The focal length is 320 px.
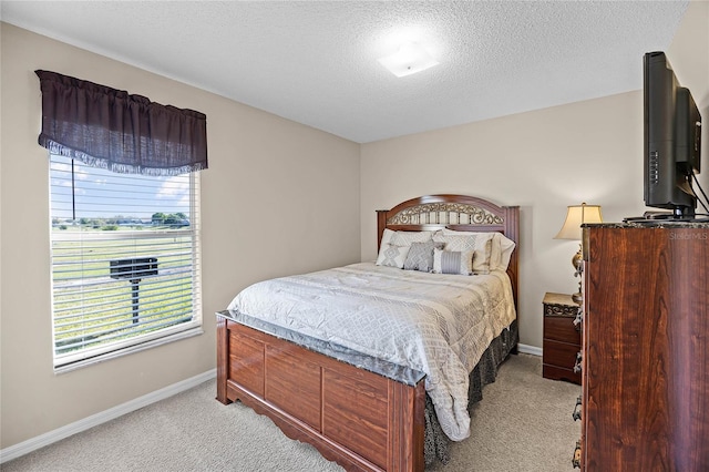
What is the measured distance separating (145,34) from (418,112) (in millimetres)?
2452

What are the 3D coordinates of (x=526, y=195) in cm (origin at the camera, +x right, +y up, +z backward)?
(185, 43, -344)

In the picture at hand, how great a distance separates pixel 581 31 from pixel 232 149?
9.36 ft

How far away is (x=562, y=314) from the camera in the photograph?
2.76 metres

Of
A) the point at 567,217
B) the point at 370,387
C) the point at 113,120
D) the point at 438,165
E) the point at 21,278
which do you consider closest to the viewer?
the point at 370,387

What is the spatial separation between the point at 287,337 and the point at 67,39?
2405 mm

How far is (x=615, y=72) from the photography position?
8.38 feet

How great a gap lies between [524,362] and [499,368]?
0.35 metres

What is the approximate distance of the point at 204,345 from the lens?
288cm

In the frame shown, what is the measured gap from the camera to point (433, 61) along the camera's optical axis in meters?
2.30

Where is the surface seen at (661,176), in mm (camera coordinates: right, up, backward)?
(1077, 208, -1122)

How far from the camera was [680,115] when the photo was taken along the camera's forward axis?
3.75 feet

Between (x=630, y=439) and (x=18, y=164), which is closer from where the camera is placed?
(x=630, y=439)

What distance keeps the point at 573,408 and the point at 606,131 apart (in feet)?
8.03

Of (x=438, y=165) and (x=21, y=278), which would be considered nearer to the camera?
(x=21, y=278)

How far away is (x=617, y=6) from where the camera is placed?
70.7 inches

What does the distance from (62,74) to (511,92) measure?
344 cm

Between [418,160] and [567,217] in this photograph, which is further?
[418,160]

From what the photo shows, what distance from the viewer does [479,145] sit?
3715 millimetres

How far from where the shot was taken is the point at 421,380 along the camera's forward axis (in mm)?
1535

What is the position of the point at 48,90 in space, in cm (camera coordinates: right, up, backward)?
(-191, 91, -200)

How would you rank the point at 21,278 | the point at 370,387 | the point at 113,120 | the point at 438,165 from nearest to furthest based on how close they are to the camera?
the point at 370,387 < the point at 21,278 < the point at 113,120 < the point at 438,165

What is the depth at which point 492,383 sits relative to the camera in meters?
2.71
